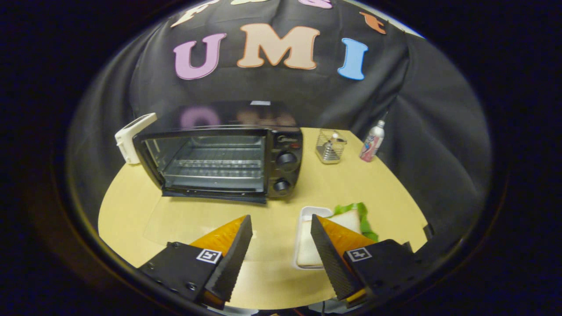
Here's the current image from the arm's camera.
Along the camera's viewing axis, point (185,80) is 45.7 cm out.
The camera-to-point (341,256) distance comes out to 6.6 cm.
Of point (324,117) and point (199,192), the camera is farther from point (324,117).
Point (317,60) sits 47.7 cm from the camera.
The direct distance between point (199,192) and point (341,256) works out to 30.8 cm.
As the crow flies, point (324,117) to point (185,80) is 76.8 cm.
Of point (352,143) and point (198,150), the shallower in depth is point (198,150).
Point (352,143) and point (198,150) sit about 61.9 cm from each other.
